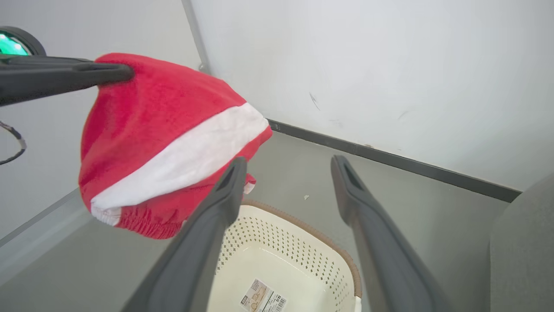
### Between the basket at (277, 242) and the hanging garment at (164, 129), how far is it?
Close to 0.386 metres.

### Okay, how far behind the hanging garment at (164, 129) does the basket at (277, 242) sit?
Something like 0.317 metres.

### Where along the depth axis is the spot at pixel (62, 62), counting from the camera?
The depth is 0.128 metres.

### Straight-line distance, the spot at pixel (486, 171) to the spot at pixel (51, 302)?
approx 1.097 metres

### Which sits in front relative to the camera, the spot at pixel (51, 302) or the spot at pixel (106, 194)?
The spot at pixel (106, 194) is closer.

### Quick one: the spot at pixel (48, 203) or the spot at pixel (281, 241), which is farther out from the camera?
The spot at pixel (48, 203) is more distant.

